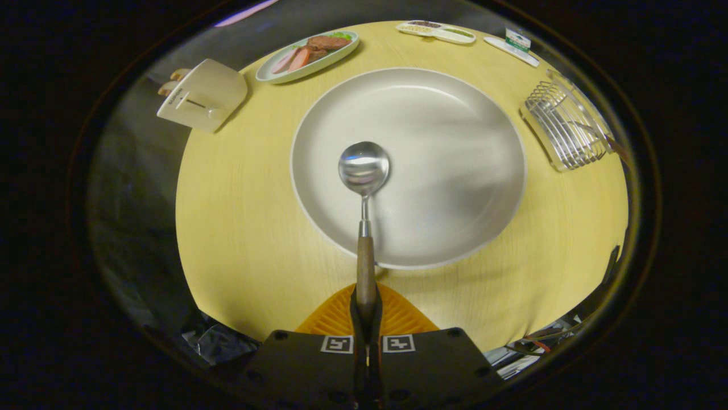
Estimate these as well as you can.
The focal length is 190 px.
Q: Please report the distance between the lens and pixel column 271, row 206.
A: Roughly 19.5 cm
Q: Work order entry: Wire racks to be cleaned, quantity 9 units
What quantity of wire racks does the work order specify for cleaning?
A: 9 units
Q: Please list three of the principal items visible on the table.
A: Toaster, wire rack, food dish
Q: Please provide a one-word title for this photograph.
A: Tableware
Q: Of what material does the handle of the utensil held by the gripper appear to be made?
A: Wood, with metal
